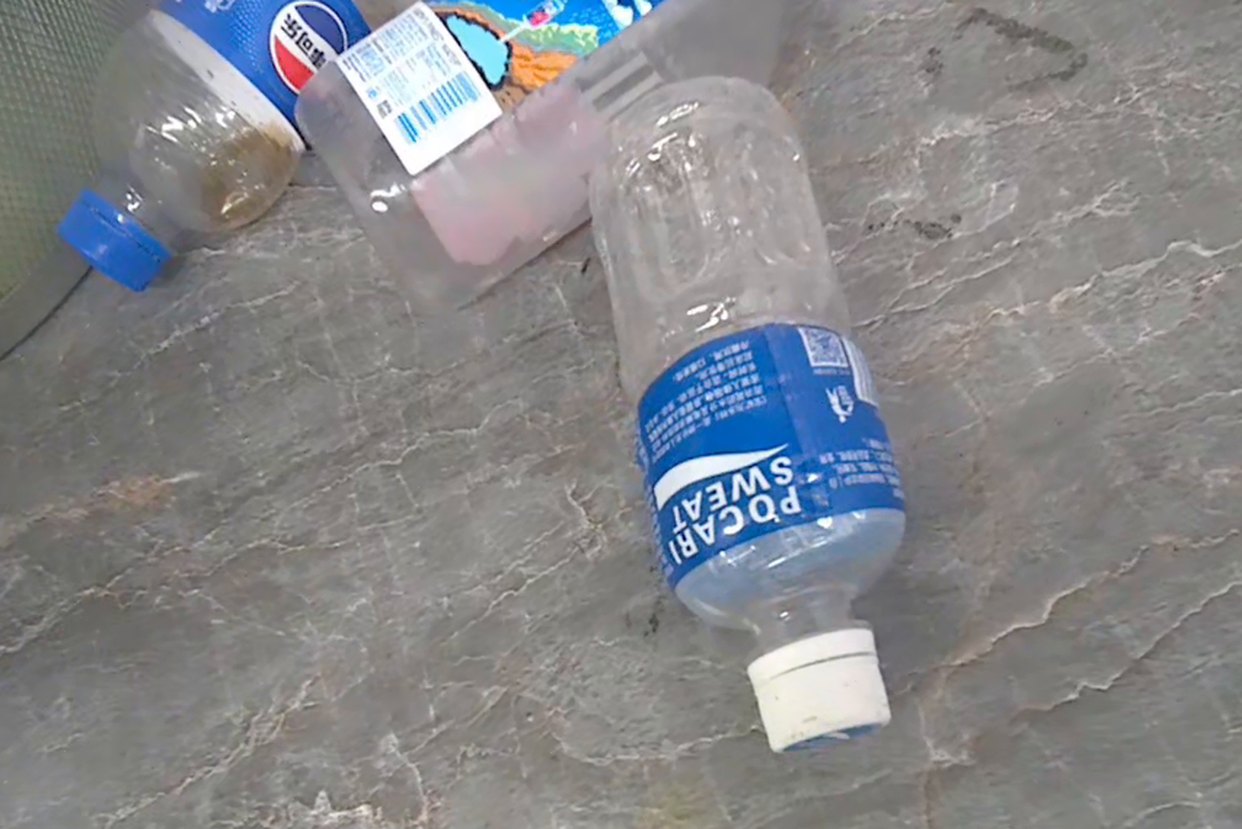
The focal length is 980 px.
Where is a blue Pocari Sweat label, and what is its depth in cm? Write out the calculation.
Pixel: (763, 427)
Opposite edges: (645, 478), (875, 404)
Span in the image = √((875 − 645)² + (478 − 404)²) = 242 px
True span ≈ 5.8 cm
Depth = focal length × true span / span in the image = 980 × 5.8 / 242 = 23.5 cm
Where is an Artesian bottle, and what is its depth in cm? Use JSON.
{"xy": [453, 124], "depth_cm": 26.2}
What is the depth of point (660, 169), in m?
0.253
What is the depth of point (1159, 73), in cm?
30.4
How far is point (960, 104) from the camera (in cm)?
31.3
